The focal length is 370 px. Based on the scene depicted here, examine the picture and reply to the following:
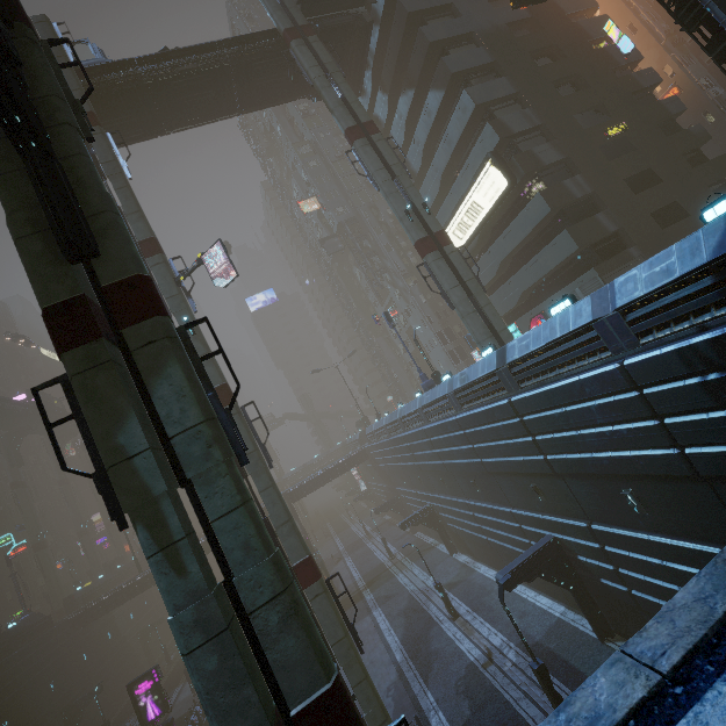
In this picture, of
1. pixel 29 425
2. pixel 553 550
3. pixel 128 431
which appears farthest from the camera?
pixel 29 425

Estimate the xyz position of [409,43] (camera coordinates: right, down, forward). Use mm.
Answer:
(3652, -25039, 28922)

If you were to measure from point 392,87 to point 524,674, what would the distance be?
41.6 metres

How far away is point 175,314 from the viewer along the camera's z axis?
18.9 m

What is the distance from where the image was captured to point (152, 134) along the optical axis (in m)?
28.2

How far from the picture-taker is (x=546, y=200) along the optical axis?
2386 centimetres

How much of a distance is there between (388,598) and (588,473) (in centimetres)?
2616

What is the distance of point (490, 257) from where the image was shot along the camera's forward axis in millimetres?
30410

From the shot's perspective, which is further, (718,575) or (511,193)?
(511,193)

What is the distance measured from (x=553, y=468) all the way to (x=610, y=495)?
2.42 meters

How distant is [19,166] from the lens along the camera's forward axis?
27.6ft

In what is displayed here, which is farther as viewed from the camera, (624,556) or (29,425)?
(29,425)

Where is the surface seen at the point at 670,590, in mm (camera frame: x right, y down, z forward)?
(10823, 7989, 13212)

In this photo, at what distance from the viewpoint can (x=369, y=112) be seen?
120 ft

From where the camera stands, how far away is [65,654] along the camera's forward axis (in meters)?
39.7

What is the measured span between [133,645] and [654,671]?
69.9 meters

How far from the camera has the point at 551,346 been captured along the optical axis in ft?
45.3

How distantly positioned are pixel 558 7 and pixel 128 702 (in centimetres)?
8184

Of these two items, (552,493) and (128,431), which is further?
(552,493)

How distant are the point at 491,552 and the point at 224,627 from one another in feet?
84.4

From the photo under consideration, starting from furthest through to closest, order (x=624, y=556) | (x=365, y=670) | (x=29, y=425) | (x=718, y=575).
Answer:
(x=29, y=425)
(x=365, y=670)
(x=624, y=556)
(x=718, y=575)

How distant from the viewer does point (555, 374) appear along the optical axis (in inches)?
578

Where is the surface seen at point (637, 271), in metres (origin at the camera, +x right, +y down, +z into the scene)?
(7.57, -2.54, 10.29)
